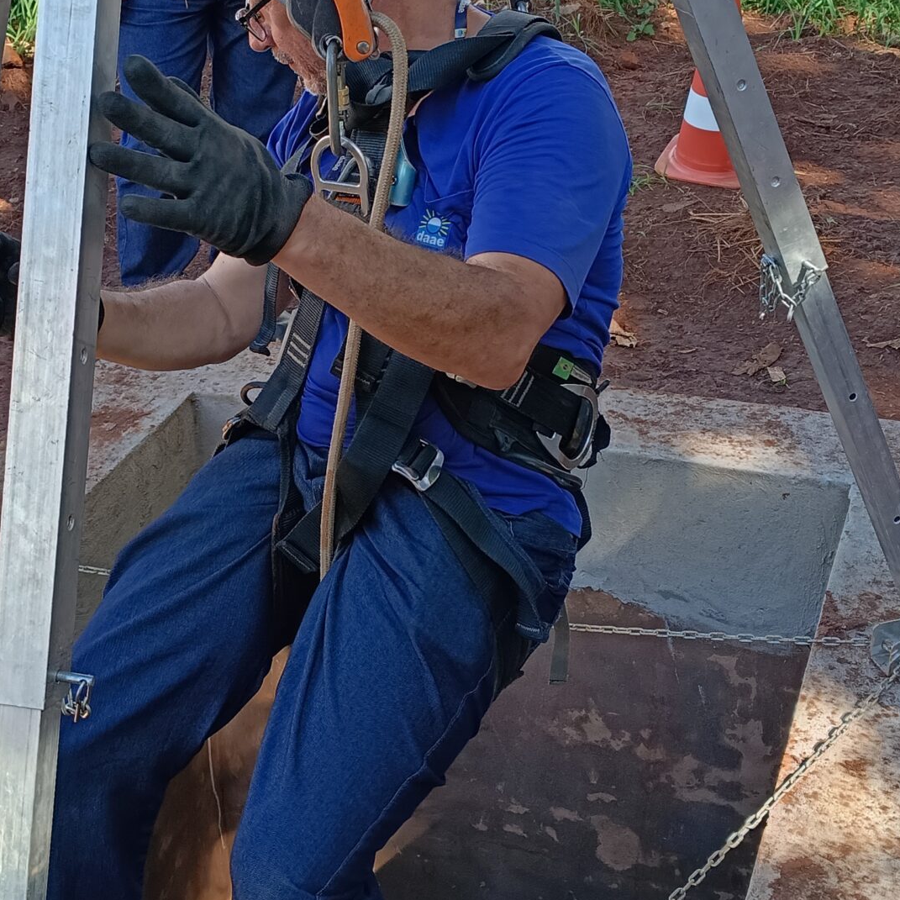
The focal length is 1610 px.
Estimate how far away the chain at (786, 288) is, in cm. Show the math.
Endpoints: (762, 251), (762, 319)
True size ≈ 8.3 cm
Size in pixels = 319 - 251 = 68 px
Depth = focal length * true size / size in pixels = 1610 * 8.3 / 68 = 196.5 cm
